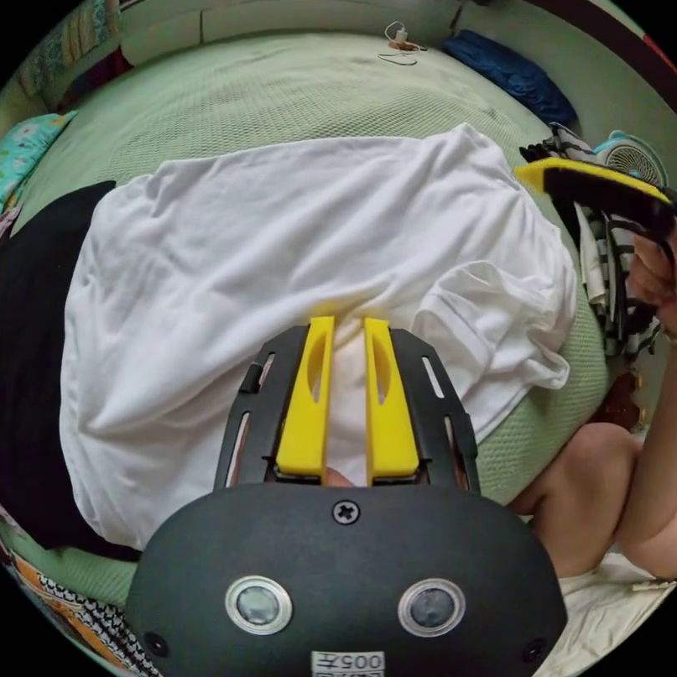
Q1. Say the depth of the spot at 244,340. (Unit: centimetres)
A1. 20.3 centimetres.

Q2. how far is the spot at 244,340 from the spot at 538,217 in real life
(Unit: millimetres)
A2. They're about 458 millimetres apart.

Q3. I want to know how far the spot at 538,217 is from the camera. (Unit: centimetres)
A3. That's 26.7 centimetres.

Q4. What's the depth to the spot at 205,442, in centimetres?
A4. 18.3 centimetres, roughly.

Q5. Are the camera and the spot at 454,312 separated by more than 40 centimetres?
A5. No

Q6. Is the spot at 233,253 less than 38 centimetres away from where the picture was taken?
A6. Yes

